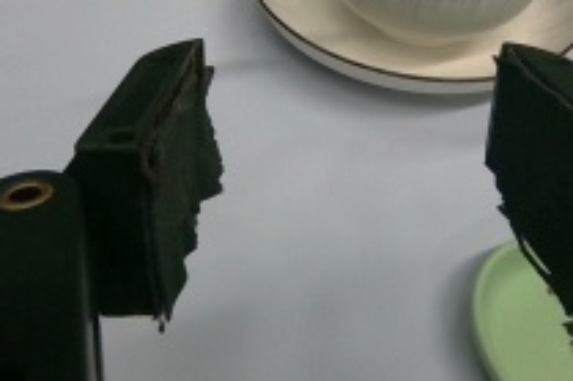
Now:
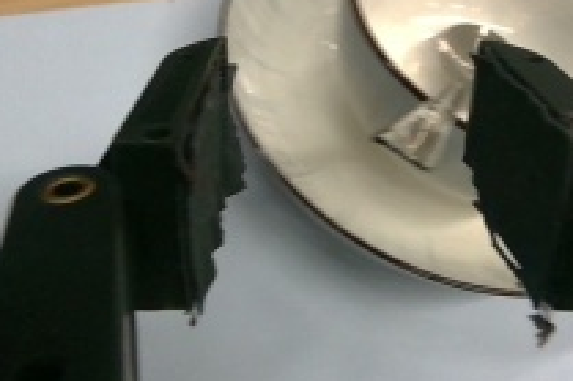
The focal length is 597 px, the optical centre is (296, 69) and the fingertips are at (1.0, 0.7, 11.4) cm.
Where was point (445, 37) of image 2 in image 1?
out of view
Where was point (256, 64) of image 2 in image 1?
out of view
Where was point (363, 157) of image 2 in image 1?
[362, 37]
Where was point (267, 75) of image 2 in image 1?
out of view
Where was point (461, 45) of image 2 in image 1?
out of view
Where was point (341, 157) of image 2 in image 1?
[347, 36]
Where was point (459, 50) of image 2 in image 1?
out of view
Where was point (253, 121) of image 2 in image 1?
[279, 21]
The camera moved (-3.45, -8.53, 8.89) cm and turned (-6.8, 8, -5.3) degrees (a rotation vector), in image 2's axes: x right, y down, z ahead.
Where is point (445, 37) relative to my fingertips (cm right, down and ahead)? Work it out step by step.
In image 1: out of view, so can't triangulate
Depth by eye: about 23.3 cm
Right of the camera = (x - centre x) * depth / focal length = (445 - 296) * 23.3 / 597 = 5.8 cm
Down from the camera = (y - centre y) * depth / focal length = (37 - 69) * 23.3 / 597 = -1.2 cm
Offset = (right, down, depth) - fingertips = (5.8, -1.2, 23.3) - (1.0, 0.7, 11.4) = (4.8, -1.9, 11.9) cm
Is that point where the fingertips would close? no
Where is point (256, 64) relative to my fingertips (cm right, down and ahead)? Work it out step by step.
In image 1: out of view, so can't triangulate
Depth by eye: about 22.1 cm
Right of the camera = (x - centre x) * depth / focal length = (256 - 296) * 22.1 / 597 = -1.5 cm
Down from the camera = (y - centre y) * depth / focal length = (64 - 69) * 22.1 / 597 = -0.2 cm
Offset = (right, down, depth) - fingertips = (-1.5, -0.2, 22.1) - (1.0, 0.7, 11.4) = (-2.5, -0.9, 10.7) cm
Is that point where the fingertips would close? no
